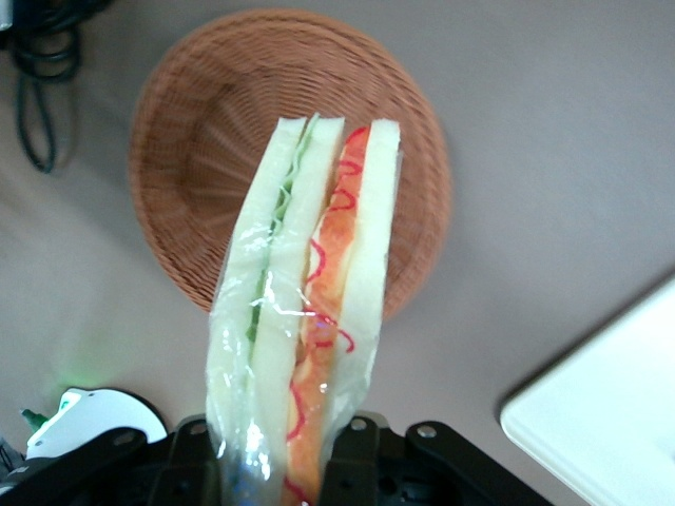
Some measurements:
| the tray near (612, 412) depth estimate (inches) | 16.7 |
| the empty basket near (191, 158) distance from viewpoint (inches) | 16.0 |
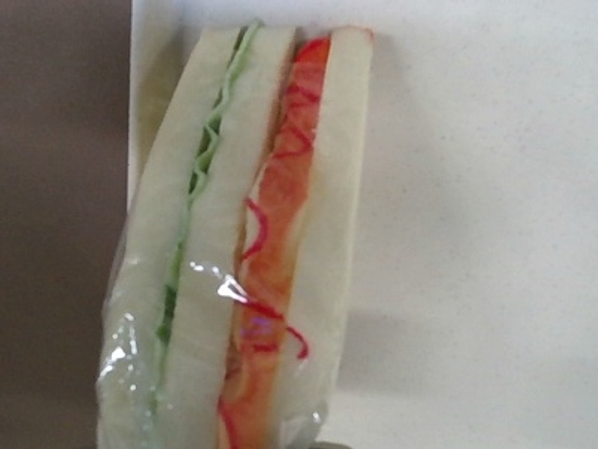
| the sandwich near (240, 311) depth estimate (inches) | 4.7 |
| point (594, 49) distance from viewpoint (inches) | 6.1 |
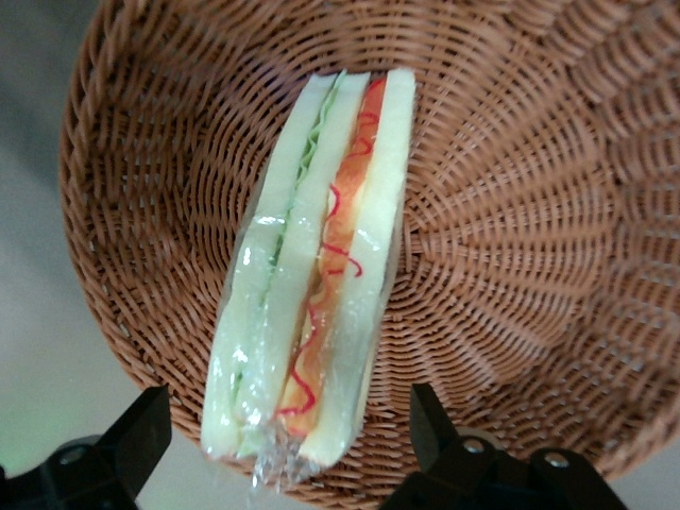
| the sandwich near (318, 266) depth estimate (inches) | 5.3 |
| the reddish-brown wicker basket near (509, 214) distance from viewpoint (inches) | 7.5 |
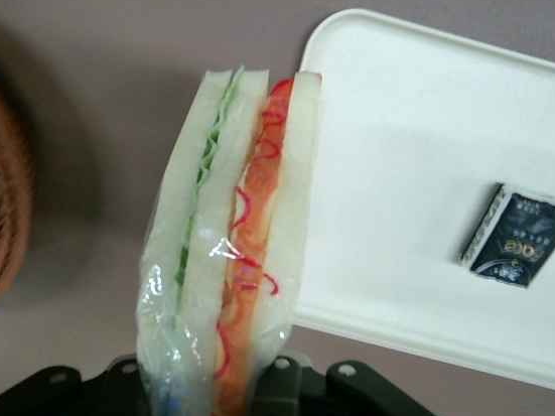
| the tray near (403, 132) depth estimate (inches) | 12.1 |
| point (425, 48) distance from viewpoint (inches) | 11.2 |
